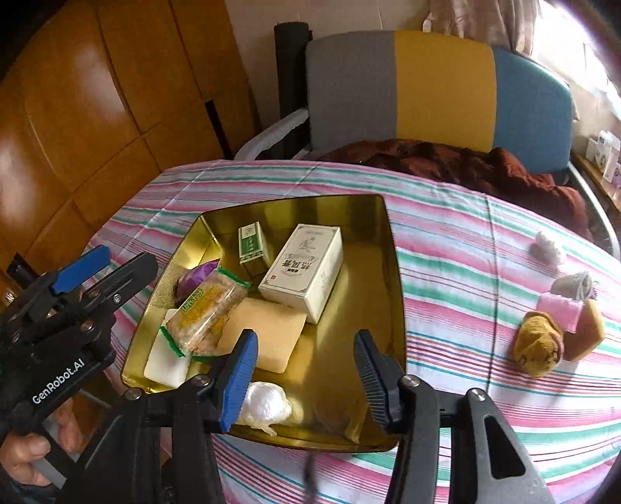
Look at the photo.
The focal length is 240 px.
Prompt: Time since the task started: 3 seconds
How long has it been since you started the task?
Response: It has been 3 seconds since the task started.

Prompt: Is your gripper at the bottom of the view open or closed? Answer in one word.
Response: Open

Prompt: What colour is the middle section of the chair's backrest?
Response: Mustard yellow

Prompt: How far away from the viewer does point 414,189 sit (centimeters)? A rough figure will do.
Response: 36

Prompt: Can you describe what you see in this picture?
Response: A shiny tray holding boxes, a clear packet and other small items sits on a striped cloth, with black gripper jaws in front and a chair behind.

